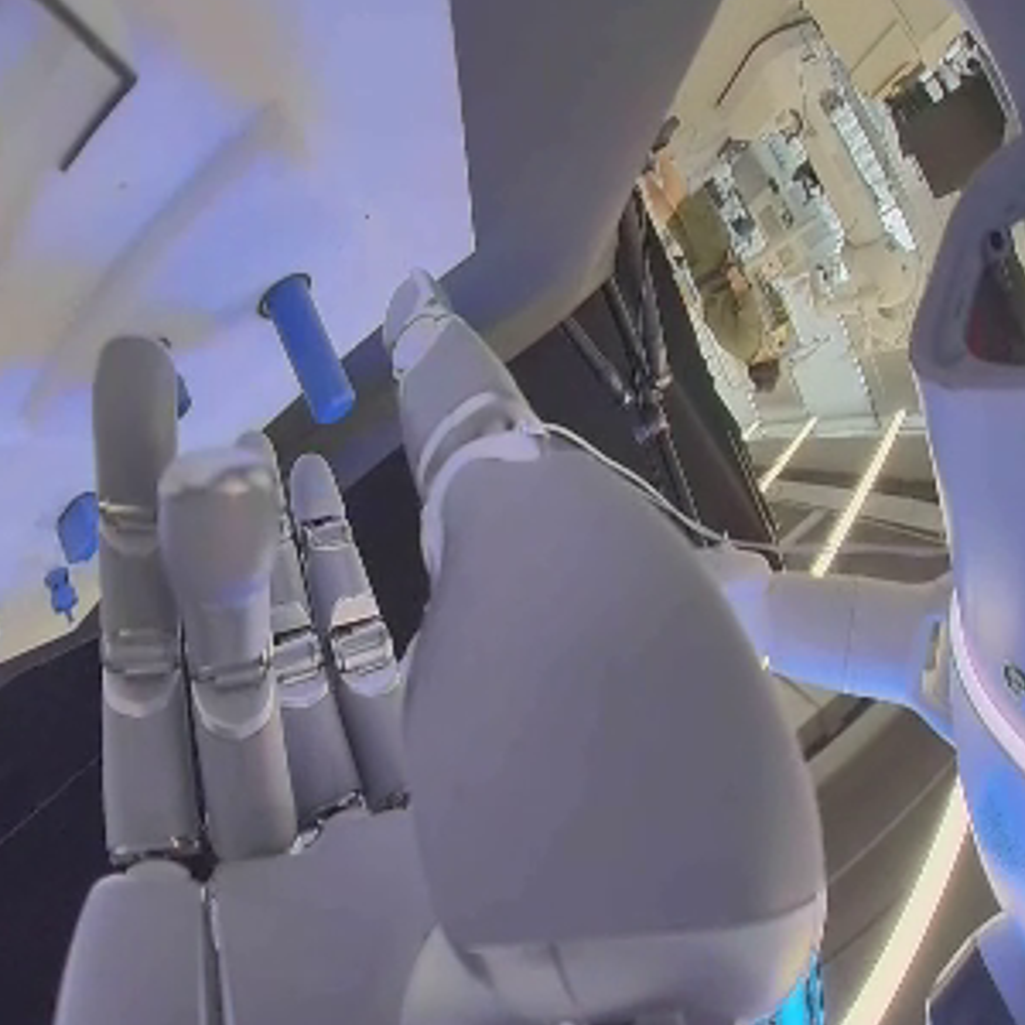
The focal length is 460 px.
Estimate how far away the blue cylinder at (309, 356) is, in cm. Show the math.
Physical size ≈ 4.5 cm
Edge pixels: (279, 280), (335, 420)
Size in the image = √((335 − 279)² + (420 − 280)²) = 151 px
Depth = focal length × physical size ÷ size in the image = 460 × 4.5 ÷ 151 = 13.7 cm
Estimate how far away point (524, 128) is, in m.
0.161
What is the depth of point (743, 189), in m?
2.576
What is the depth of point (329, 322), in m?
0.202
